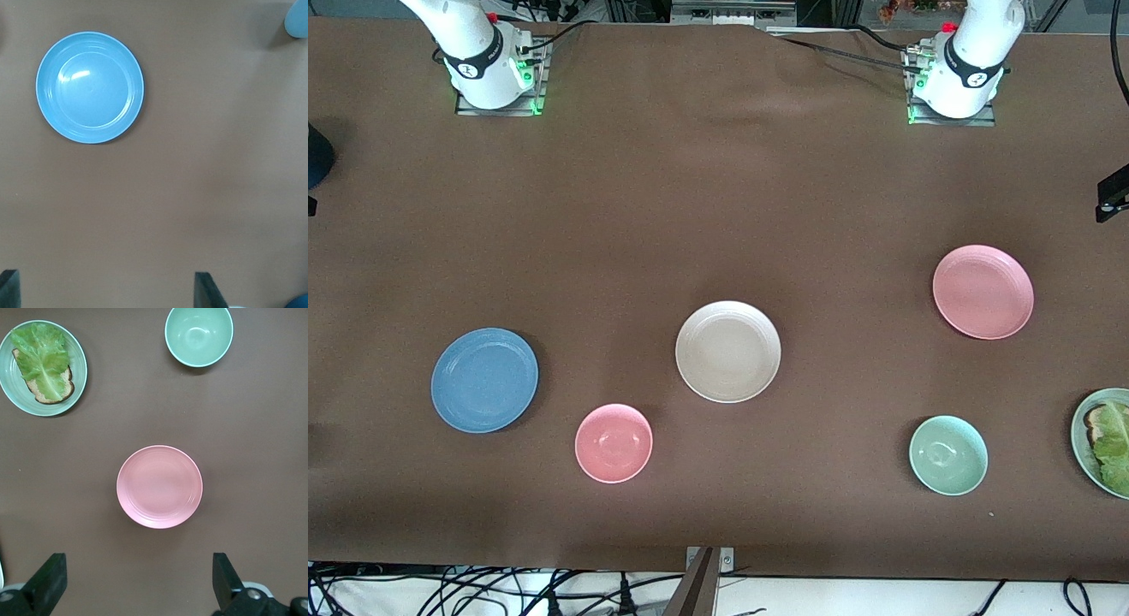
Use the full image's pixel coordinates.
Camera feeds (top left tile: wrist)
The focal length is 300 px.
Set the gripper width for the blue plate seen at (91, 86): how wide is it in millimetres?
201
